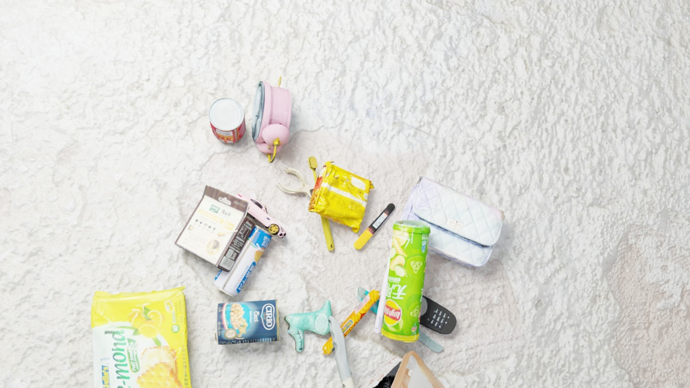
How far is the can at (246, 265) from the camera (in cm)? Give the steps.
Endpoints: (263, 229), (222, 292)
Physical span ~ 14.1 cm
Span in pixels = sqrt((263 - 222)**2 + (292 - 229)**2) = 75 px
Focal length ~ 490 px
Depth = focal length * physical span / span in pixels = 490 * 14.1 / 75 = 92.1 cm
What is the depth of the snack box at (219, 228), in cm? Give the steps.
Endpoints: (236, 196), (202, 259)
Physical span ~ 13.1 cm
Span in pixels = sqrt((236 - 202)**2 + (259 - 196)**2) = 72 px
Depth = focal length * physical span / span in pixels = 490 * 13.1 / 72 = 89.2 cm
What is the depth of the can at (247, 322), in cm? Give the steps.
Endpoints: (217, 322), (277, 322)
Physical span ~ 11.0 cm
Span in pixels = 277 - 217 = 60 px
Depth = focal length * physical span / span in pixels = 490 * 11.0 / 60 = 89.8 cm
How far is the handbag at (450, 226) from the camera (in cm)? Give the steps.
Endpoints: (405, 204), (495, 243)
Physical span ~ 19.8 cm
Span in pixels = sqrt((495 - 405)**2 + (243 - 204)**2) = 98 px
Depth = focal length * physical span / span in pixels = 490 * 19.8 / 98 = 99.0 cm
